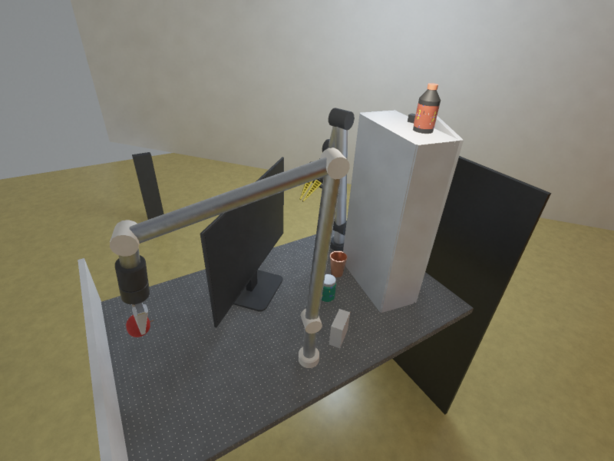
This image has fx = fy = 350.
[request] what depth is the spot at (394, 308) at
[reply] 1.39m
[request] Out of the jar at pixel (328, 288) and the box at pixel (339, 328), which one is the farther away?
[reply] the jar
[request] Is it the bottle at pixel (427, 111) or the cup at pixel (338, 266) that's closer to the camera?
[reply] the bottle
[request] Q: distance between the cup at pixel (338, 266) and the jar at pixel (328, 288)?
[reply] 0.16m
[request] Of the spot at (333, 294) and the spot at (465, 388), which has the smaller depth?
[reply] the spot at (333, 294)
